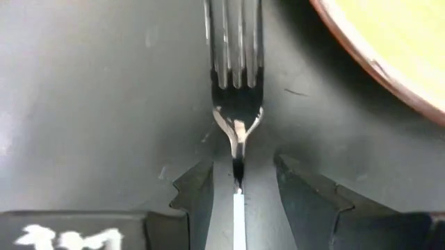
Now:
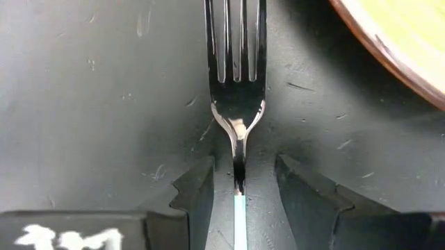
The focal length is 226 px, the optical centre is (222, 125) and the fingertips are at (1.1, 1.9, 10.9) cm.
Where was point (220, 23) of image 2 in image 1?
[220, 34]
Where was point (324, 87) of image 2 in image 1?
[320, 93]
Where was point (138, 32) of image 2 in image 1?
[147, 43]
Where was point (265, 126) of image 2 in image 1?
[264, 129]
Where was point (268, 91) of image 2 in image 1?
[267, 96]
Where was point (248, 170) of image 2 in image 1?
[248, 170]
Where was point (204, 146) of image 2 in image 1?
[206, 148]
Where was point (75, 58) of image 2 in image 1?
[90, 64]
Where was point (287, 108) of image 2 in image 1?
[286, 113]
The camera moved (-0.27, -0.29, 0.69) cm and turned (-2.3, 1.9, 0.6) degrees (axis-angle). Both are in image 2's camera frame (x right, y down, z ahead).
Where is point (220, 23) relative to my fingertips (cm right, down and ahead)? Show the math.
Match in image 1: (220, 34)
Lens distortion: small
With the camera's turn undone = (220, 34) rotated by (2.3, -1.9, -0.6) degrees = (211, 23)
Shift in x = 211 − 220 = -9 px, too small to triangulate
Depth ≈ 9.8 cm
Right of the camera = (x − centre x) × depth ÷ focal length = (220 − 222) × 9.8 ÷ 226 = -0.1 cm
Down from the camera = (y − centre y) × depth ÷ focal length = (23 − 125) × 9.8 ÷ 226 = -4.4 cm
Offset = (right, down, depth) − fingertips = (-0.1, -4.4, 9.8) − (1.1, 1.9, 10.9) = (-1.2, -6.3, -1.1) cm
Between the fingers? no
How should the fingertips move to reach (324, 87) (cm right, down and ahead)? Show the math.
Match in image 1: (320, 93)
Lens distortion: small
With the camera's turn undone = (320, 93) rotated by (2.3, -1.9, -0.6) degrees = (311, 83)
Shift in x = 311 − 324 = -13 px
Pixels from centre = 311 − 222 = 89 px
Depth = (focal length × move right − pixels from centre × move ahead) ÷ shift = (226 × (-0.27) − 89 × 0.69) ÷ (-13) = (-61.02 − 61.41) ÷ (-13) = -122.43 ÷ (-13) = 9.4 cm
Right of the camera = (x − centre x) × depth ÷ focal length = (324 − 222) × 9.4 ÷ 226 = 4.2 cm
Down from the camera = (y − centre y) × depth ÷ focal length = (87 − 125) × 9.4 ÷ 226 = -1.6 cm
Offset = (right, down, depth) − fingertips = (4.2, -1.6, 9.4) − (1.1, 1.9, 10.9) = (3.1, -3.5, -1.5) cm
Between the fingers? no
